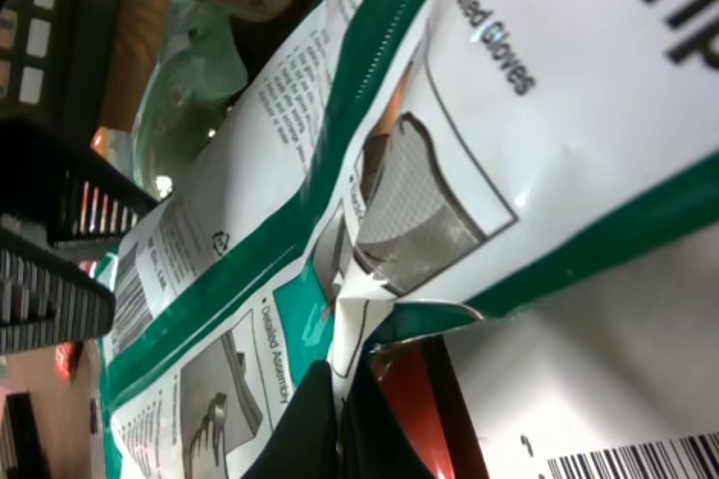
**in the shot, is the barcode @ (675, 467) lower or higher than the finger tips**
lower

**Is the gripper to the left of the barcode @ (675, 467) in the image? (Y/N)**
Y

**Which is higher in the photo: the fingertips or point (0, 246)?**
point (0, 246)

